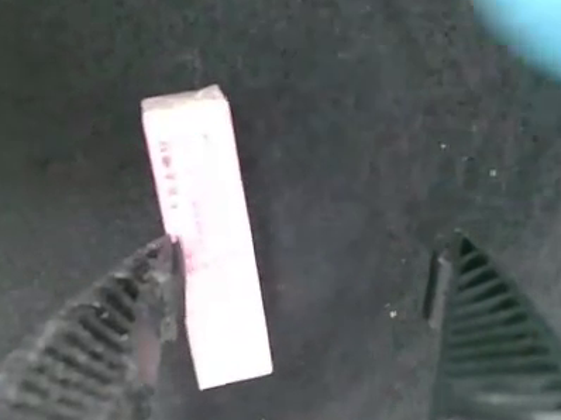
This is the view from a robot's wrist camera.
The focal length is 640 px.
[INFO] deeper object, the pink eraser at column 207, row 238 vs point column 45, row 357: the pink eraser at column 207, row 238
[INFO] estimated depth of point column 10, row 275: 0.14 m
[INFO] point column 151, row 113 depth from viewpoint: 0.12 m
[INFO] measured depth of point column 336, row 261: 0.15 m
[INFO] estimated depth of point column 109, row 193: 0.14 m
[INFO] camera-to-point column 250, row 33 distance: 0.13 m
